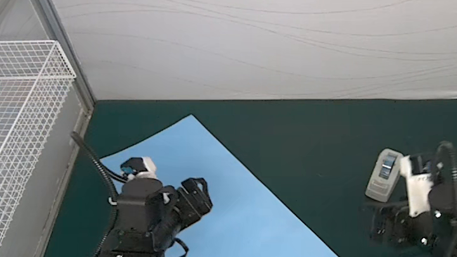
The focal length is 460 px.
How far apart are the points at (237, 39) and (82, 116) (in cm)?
48.9
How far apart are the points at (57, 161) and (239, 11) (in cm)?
58.9
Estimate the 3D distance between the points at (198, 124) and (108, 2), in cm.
35.2
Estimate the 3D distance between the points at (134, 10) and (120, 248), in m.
0.617
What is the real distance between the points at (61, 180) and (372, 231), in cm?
81.8
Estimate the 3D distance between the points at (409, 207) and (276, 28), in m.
0.603
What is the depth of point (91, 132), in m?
1.207
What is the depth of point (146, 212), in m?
0.639
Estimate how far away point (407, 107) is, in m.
1.240
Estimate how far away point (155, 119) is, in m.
1.209
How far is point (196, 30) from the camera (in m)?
1.103
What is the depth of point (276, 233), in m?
0.998
